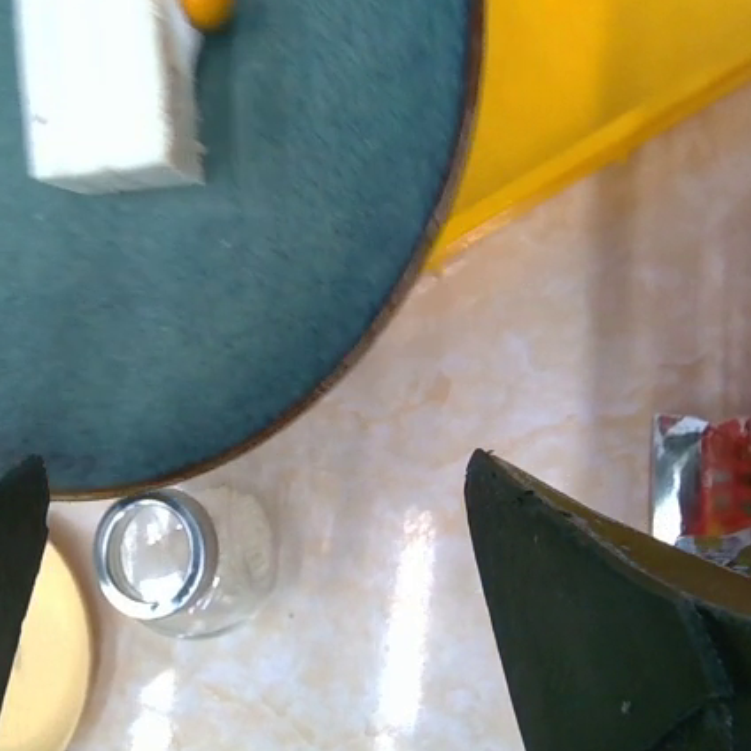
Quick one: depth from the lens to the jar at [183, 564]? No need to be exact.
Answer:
360 millimeters
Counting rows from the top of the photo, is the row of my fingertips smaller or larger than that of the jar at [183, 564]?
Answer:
smaller
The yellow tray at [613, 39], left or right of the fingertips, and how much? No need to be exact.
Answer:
220 millimeters right
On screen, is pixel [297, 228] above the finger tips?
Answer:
yes
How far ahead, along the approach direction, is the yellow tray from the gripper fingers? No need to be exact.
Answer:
363 millimeters
